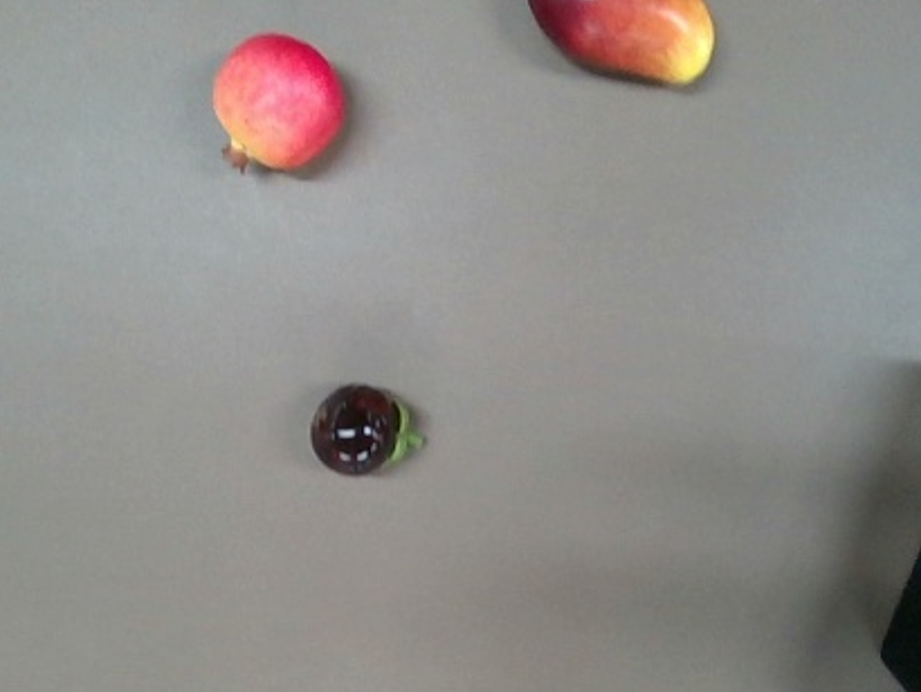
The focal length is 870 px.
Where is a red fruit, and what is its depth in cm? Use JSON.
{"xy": [279, 99], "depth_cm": 51.7}
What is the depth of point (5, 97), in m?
0.592
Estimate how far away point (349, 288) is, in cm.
60.0
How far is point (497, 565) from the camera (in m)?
0.627
